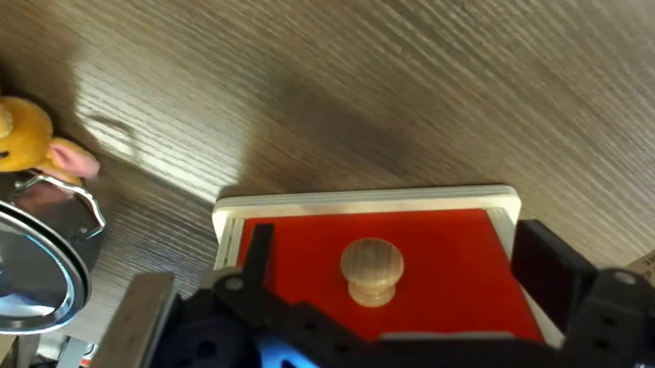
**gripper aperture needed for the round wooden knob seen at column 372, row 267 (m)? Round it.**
~0.02 m

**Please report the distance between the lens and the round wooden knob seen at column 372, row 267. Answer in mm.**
~167 mm

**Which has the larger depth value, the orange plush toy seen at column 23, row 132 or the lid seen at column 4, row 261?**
the lid

